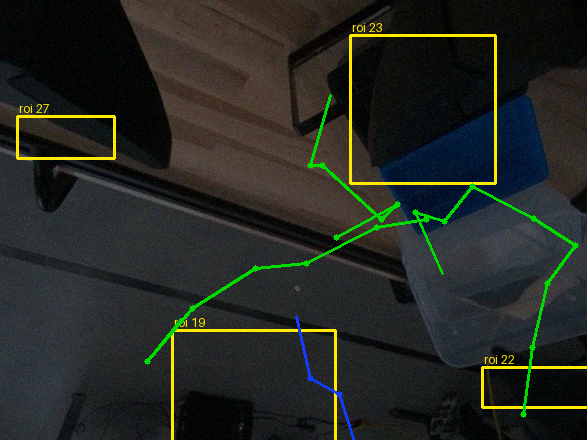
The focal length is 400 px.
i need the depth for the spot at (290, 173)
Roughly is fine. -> approximately 55 cm
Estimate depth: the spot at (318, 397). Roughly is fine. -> approximately 299 cm
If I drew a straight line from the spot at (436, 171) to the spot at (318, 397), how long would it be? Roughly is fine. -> approximately 287 cm
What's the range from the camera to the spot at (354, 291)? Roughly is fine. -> approximately 218 cm
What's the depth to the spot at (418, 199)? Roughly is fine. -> approximately 50 cm
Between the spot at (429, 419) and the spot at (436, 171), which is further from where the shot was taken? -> the spot at (429, 419)
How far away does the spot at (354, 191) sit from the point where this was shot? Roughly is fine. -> approximately 57 cm
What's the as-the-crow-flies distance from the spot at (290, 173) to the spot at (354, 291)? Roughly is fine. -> approximately 172 cm
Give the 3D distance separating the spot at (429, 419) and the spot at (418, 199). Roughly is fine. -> approximately 332 cm
